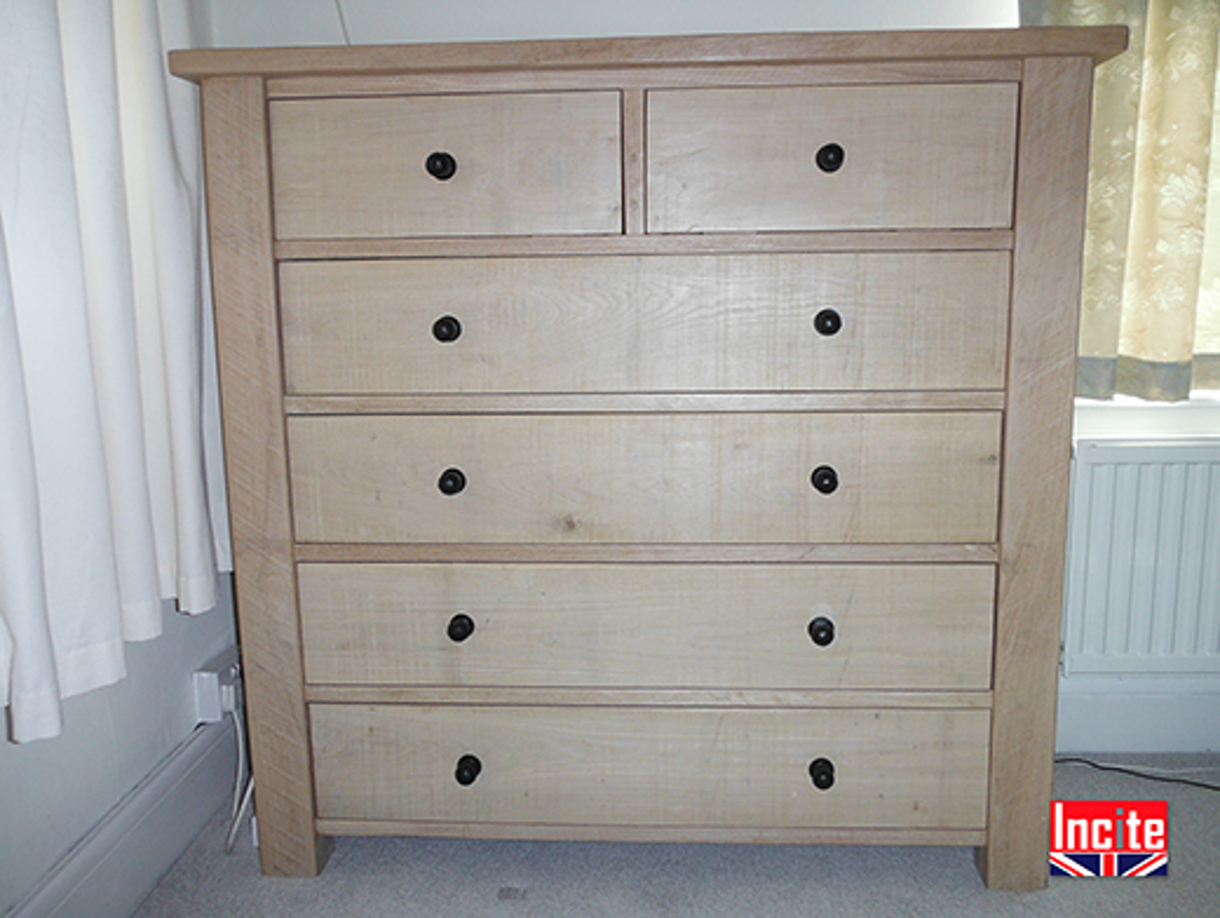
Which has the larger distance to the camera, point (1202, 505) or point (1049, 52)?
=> point (1202, 505)
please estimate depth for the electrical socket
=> 1.75 m
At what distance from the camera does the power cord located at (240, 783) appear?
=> 1.74 m
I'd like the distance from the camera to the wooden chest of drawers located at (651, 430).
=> 1.47 m
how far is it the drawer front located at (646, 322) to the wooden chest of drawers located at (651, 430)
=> 0.12 m
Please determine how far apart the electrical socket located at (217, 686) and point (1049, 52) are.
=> 1.28 m
